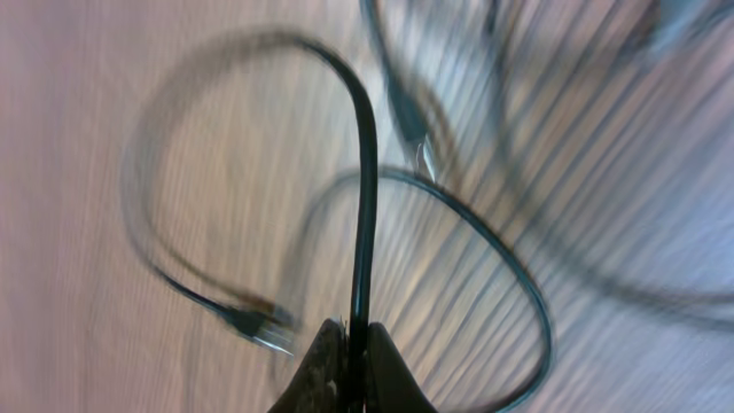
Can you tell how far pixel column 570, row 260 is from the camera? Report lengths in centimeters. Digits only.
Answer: 15.5
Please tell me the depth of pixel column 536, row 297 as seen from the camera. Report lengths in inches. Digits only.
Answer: 6.5
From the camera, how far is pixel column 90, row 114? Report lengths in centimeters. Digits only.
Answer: 23.0
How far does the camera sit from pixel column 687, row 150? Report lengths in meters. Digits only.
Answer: 0.132
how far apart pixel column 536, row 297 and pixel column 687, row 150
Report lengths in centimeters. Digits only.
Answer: 7.9
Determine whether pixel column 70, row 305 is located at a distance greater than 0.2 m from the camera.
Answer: Yes.
